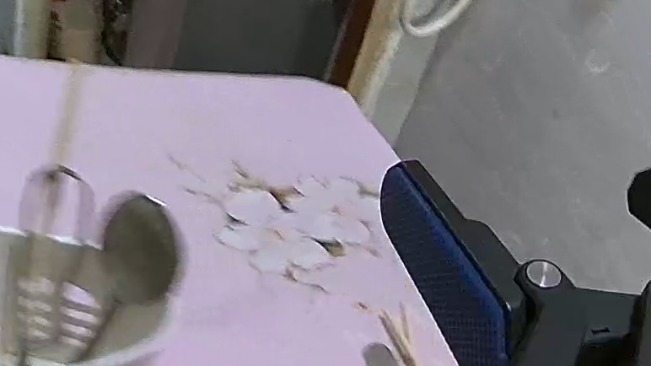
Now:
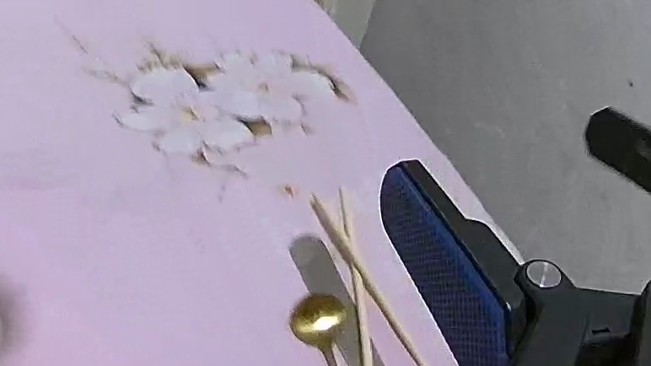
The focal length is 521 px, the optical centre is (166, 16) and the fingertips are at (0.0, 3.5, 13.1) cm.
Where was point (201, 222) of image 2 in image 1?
[292, 331]
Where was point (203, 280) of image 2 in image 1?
out of view
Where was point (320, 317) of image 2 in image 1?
out of view
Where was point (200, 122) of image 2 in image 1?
[286, 243]
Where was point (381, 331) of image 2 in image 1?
out of view
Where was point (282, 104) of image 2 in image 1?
[351, 227]
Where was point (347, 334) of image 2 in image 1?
out of view
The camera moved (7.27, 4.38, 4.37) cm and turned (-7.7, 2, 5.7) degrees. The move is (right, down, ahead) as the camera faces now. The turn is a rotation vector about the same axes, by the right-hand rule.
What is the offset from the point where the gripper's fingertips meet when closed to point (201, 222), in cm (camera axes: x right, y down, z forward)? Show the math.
Same point in image 1: (292, 331)
Lens distortion: too large to triangulate
Depth by eye ≈ 27.8 cm
Right of the camera ≈ 2.0 cm
Down from the camera ≈ 11.6 cm
From the fingertips = (right, down, depth) − fingertips = (2.0, 11.6, 27.8) − (0.0, 3.5, 13.1) = (2.0, 8.1, 14.7) cm
Would closing now pinch that exact spot? no
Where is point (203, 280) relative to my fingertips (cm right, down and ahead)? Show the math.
Same point in image 1: out of view, so can't triangulate
Depth by eye ≈ 24.4 cm
Right of the camera ≈ 1.9 cm
Down from the camera ≈ 13.6 cm
From the fingertips = (right, down, depth) − fingertips = (1.9, 13.6, 24.4) − (0.0, 3.5, 13.1) = (1.9, 10.1, 11.3) cm
Would closing now pinch that exact spot? no
